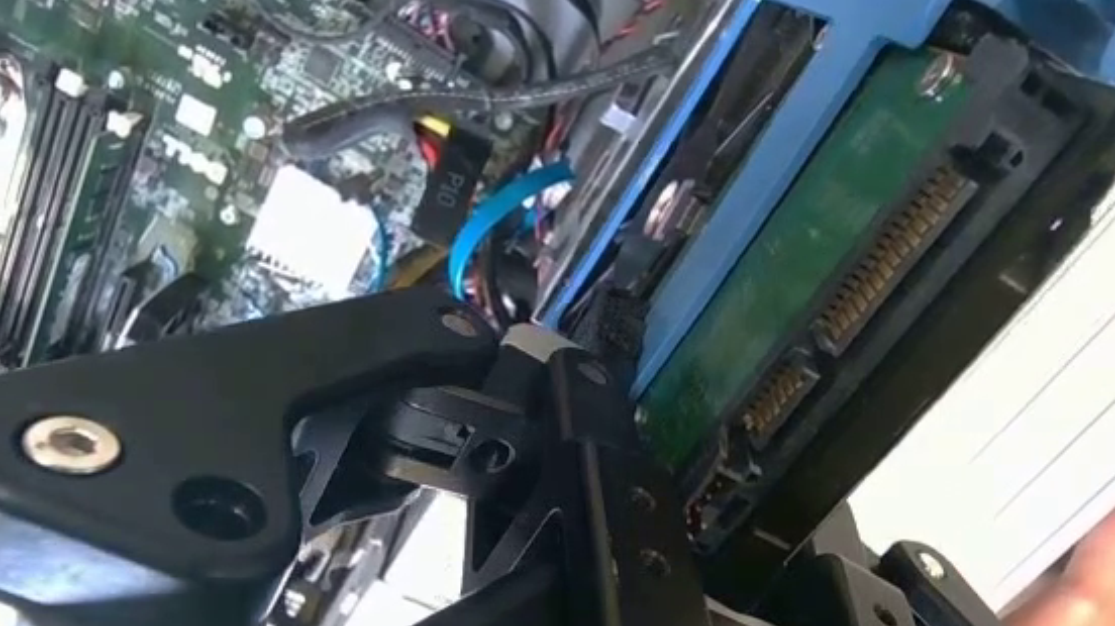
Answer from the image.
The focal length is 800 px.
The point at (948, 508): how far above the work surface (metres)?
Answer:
roughly 0.000 metres
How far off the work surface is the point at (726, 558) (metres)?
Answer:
roughly 0.260 metres
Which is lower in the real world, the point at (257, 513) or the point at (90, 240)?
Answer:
the point at (90, 240)
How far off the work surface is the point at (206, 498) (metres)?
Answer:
roughly 0.286 metres
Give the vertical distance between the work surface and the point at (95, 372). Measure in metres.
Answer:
roughly 0.276 metres
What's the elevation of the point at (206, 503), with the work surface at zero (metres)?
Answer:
roughly 0.286 metres
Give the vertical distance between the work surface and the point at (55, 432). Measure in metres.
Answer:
roughly 0.286 metres
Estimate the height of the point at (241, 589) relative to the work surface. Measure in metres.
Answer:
roughly 0.294 metres
